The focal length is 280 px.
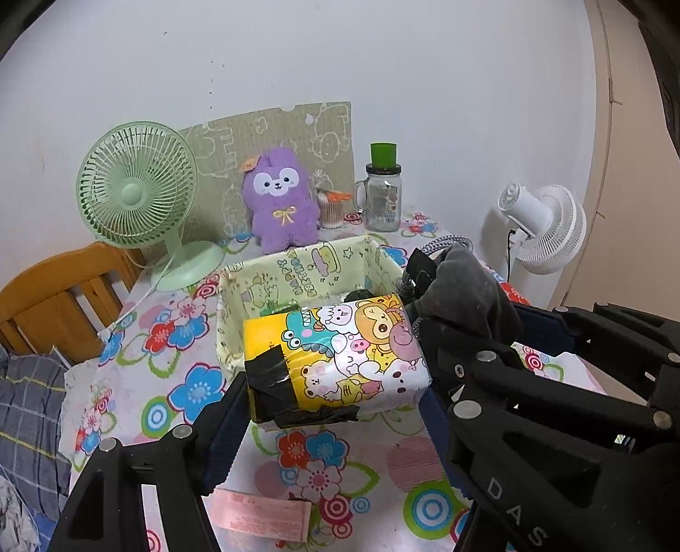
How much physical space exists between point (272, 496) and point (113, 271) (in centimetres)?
69.7

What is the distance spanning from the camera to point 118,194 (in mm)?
307

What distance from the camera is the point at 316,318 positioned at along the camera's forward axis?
12.0cm

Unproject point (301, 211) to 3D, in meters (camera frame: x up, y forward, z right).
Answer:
(0.128, 0.533, -0.075)

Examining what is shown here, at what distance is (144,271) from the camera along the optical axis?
1.798ft

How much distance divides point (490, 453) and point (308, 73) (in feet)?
2.184

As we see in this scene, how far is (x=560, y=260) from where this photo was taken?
58.5 cm

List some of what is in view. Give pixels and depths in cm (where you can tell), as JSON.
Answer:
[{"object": "green fan", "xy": [136, 192], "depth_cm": 32.1}, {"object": "green-capped glass jar", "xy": [383, 196]}, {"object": "yellow cartoon-printed soft pack", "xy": [338, 354], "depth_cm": 10.9}, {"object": "fabric-lined basket", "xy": [288, 278], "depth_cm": 35.0}, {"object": "cotton-swab pot", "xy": [331, 210], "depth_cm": 59.6}, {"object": "pink label", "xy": [261, 515], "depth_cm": 16.2}]

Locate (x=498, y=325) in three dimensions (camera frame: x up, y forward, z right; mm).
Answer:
(-19, 100, 66)

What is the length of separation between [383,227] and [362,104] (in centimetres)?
30.1

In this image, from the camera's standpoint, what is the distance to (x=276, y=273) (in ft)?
1.122

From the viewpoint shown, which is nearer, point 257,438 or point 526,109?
point 257,438

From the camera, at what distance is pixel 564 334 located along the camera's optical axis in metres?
0.086

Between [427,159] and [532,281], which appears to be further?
[532,281]

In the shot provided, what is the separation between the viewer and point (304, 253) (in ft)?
1.132

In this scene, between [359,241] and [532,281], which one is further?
[532,281]

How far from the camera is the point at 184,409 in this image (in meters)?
0.262
